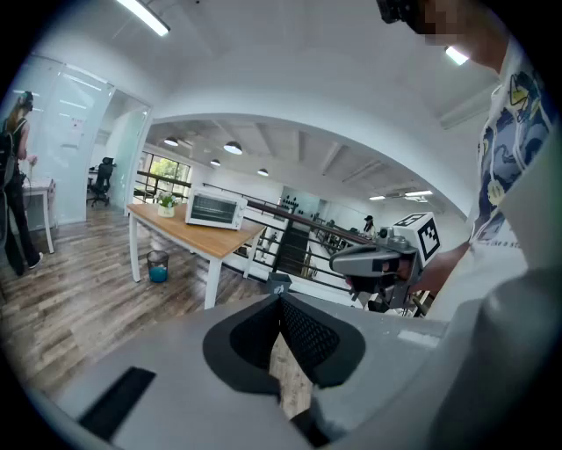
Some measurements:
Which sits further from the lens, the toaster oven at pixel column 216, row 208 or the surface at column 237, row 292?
The surface at column 237, row 292 is the farther one.
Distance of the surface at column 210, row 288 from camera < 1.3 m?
Yes
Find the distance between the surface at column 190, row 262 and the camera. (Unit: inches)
Close to 66.6 in.
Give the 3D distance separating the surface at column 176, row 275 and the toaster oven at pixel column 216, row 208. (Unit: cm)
Roughly 117.3 cm.
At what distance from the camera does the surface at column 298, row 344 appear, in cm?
About 7.3 cm from the camera.
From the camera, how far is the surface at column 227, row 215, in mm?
It's roughly 1028 mm from the lens.
